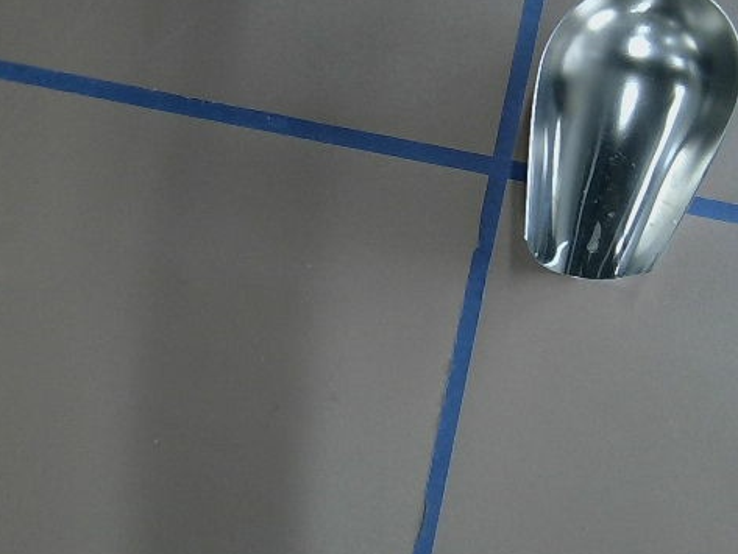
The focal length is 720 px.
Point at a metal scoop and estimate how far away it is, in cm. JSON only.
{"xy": [640, 77], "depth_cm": 34.8}
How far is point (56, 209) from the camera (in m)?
0.381
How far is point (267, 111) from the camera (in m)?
0.381
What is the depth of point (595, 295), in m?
0.386
